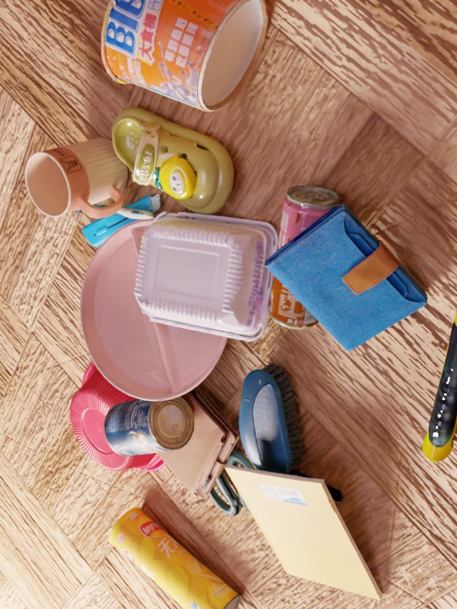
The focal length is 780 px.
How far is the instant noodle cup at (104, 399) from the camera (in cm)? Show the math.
Edges: (91, 364), (141, 470)
True size parallel to the image plane ≈ 17.5 cm
Size in pixels = sqrt((141 - 91)^2 + (470 - 364)^2) = 117 px
Distance = focal length * true size / size in pixels = 780 * 17.5 / 117 = 116.7 cm
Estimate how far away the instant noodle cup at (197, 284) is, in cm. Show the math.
Edges: (135, 277), (271, 276)
True size parallel to the image plane ≈ 15.8 cm
Size in pixels = sqrt((271 - 135)^2 + (277 - 276)^2) = 136 px
Distance = focal length * true size / size in pixels = 780 * 15.8 / 136 = 90.6 cm
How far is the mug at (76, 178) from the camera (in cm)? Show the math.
Edges: (25, 178), (128, 178)
True size parallel to the image plane ≈ 13.1 cm
Size in pixels = 128 - 25 = 103 px
Distance = focal length * true size / size in pixels = 780 * 13.1 / 103 = 99.2 cm
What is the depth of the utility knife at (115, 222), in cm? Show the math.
Edges: (85, 239), (160, 198)
True size parallel to the image plane ≈ 11.3 cm
Size in pixels = sqrt((160 - 85)^2 + (239 - 198)^2) = 85 px
Distance = focal length * true size / size in pixels = 780 * 11.3 / 85 = 103.7 cm
